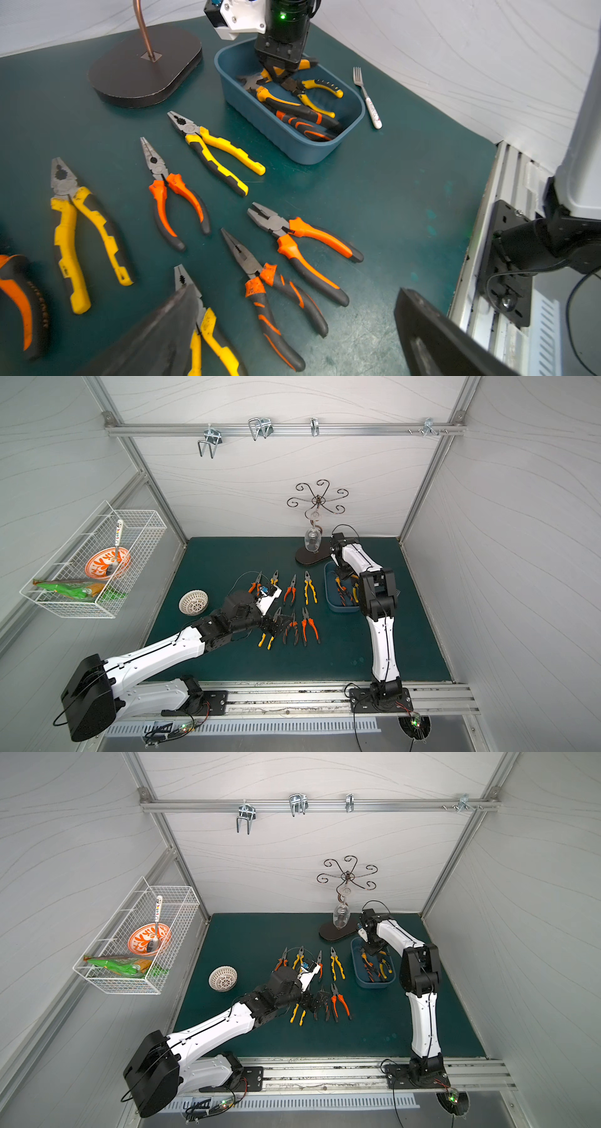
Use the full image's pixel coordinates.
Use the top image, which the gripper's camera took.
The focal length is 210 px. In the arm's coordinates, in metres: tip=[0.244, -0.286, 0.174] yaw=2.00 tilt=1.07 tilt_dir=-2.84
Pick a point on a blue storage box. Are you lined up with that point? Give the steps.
Blue storage box: pixel (279, 136)
Where the gripper would land if lowered straight down: (265, 319)
Gap right in the picture ~ 0.001 m
Gap up in the picture ~ 0.221 m
Picture right, in the arm's axes = (cos(yaw), sin(yaw)) = (cos(2.00), sin(2.00)) = (-0.416, 0.909)
Picture up, in the arm's axes = (-sin(yaw), cos(yaw)) = (-0.909, -0.416)
Move = gap right * picture right + gap up * picture up = 0.001 * (-0.416, 0.909) + 0.221 * (-0.909, -0.416) = (-0.201, -0.091) m
New position = tip + move = (0.244, -0.286) + (-0.201, -0.091) = (0.043, -0.377) m
Length of the move = sqrt((-0.201)**2 + (-0.091)**2) = 0.221 m
Lined up (within 0.02 m)? 0.221 >= 0.02, so no
